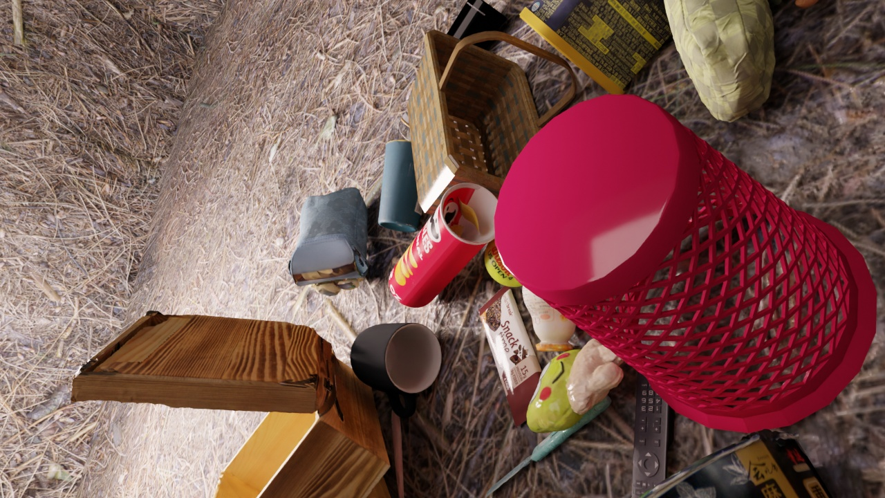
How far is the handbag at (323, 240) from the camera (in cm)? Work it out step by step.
Edges: (331, 192), (330, 295)
True size parallel to the image plane: about 16.5 cm
Apparent size = sqrt((331 - 330)^2 + (295 - 192)^2) = 103 px
Focal length: about 630 px
Depth = focal length * true size / apparent size = 630 * 16.5 / 103 = 100.9 cm
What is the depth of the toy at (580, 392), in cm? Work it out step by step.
Edges: (527, 425), (612, 352)
True size parallel to the image plane: about 10.1 cm
Apparent size = sqrt((612 - 527)^2 + (425 - 352)^2) = 112 px
Depth = focal length * true size / apparent size = 630 * 10.1 / 112 = 56.8 cm
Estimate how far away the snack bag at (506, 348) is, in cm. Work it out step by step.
Edges: (486, 302), (525, 420)
True size parallel to the image plane: about 13.5 cm
Apparent size = sqrt((525 - 486)^2 + (420 - 302)^2) = 124 px
Depth = focal length * true size / apparent size = 630 * 13.5 / 124 = 68.6 cm
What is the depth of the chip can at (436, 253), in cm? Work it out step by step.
Edges: (485, 188), (406, 306)
True size parallel to the image plane: about 16.7 cm
Apparent size = sqrt((485 - 406)^2 + (306 - 188)^2) = 142 px
Depth = focal length * true size / apparent size = 630 * 16.7 / 142 = 74.1 cm
